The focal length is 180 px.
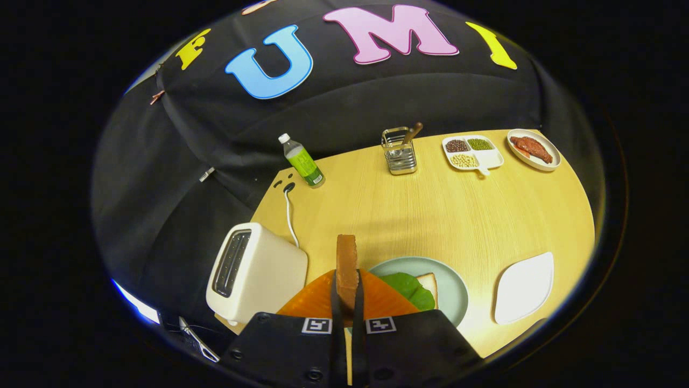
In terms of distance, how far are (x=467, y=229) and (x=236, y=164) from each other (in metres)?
0.978

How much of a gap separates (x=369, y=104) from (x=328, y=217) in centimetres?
44.8

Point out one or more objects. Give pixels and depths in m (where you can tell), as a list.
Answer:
- divided dish (472,152): 0.383 m
- wire utensil holder (401,151)
- pale green plate (452,285): 0.220 m
- white cord (288,215)
- white toaster (257,274): 0.219 m
- small plate (534,149)

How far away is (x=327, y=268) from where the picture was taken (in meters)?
0.350

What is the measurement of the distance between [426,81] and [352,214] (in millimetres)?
541

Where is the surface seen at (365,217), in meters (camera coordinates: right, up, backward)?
(0.039, -0.044, -0.413)

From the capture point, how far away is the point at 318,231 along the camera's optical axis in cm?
43.5

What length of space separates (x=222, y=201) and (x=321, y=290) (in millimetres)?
918

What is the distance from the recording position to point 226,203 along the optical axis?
2.541ft

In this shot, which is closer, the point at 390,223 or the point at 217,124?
the point at 390,223

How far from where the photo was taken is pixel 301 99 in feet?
1.690

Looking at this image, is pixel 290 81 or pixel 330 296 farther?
pixel 290 81

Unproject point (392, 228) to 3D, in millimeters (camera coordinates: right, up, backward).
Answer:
(91, -66, -365)

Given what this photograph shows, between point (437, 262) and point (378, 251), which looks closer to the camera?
point (437, 262)

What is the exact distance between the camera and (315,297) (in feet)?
0.313

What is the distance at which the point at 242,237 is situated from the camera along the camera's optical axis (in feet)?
0.893

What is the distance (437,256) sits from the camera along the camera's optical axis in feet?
0.915

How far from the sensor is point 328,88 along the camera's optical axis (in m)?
0.473
